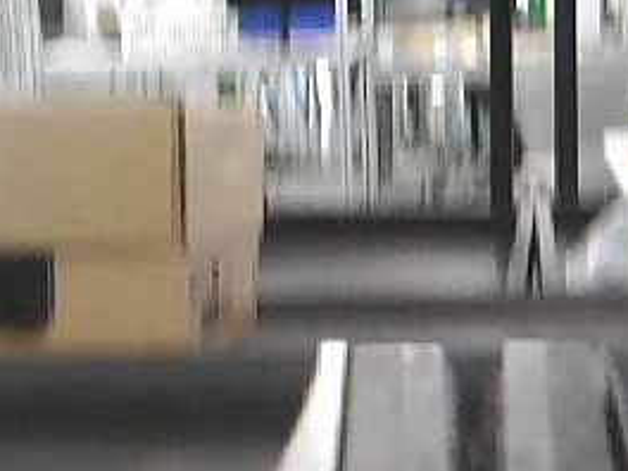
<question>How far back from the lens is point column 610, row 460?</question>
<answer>About 9.3 centimeters.</answer>
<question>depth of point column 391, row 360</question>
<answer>Its depth is about 10.5 centimeters.</answer>
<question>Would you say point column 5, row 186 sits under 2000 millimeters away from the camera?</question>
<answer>Yes</answer>
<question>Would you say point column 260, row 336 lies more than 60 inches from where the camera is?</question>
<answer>No</answer>
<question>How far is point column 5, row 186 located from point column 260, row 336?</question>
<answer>30.8 centimeters</answer>
